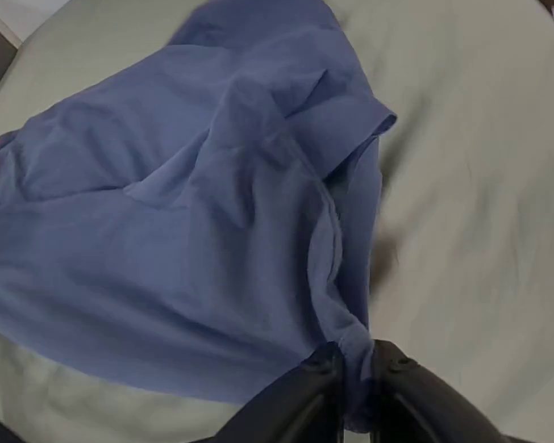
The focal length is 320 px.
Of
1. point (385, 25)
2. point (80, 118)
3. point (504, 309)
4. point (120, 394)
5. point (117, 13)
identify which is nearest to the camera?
point (504, 309)

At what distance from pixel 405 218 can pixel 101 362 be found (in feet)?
0.832

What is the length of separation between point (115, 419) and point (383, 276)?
243mm

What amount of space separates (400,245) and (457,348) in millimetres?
71

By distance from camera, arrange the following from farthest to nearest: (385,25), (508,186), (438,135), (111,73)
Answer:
(111,73)
(385,25)
(438,135)
(508,186)

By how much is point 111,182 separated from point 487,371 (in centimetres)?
31.9

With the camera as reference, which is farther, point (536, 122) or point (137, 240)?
point (137, 240)

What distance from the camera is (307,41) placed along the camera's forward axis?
0.804 feet

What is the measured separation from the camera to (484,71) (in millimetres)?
199

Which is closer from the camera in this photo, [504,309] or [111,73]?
[504,309]

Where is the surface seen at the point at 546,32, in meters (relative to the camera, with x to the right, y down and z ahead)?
(0.240, -0.182, 0.190)

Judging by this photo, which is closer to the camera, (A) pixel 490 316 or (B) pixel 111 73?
(A) pixel 490 316

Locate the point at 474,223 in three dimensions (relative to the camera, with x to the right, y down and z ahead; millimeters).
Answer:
(118, 2, 170)

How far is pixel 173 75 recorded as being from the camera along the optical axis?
27.4cm

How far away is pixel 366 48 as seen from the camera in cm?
24.7

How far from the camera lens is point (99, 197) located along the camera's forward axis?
0.270 metres

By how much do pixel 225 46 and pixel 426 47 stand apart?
18.5cm

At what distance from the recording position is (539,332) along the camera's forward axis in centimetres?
13.3

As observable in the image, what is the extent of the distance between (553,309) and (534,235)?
48 mm

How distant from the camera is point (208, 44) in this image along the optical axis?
0.288m

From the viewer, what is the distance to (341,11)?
27.7 centimetres

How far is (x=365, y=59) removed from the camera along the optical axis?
242 millimetres

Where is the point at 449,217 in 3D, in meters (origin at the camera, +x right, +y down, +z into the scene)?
(0.105, -0.002, 0.177)
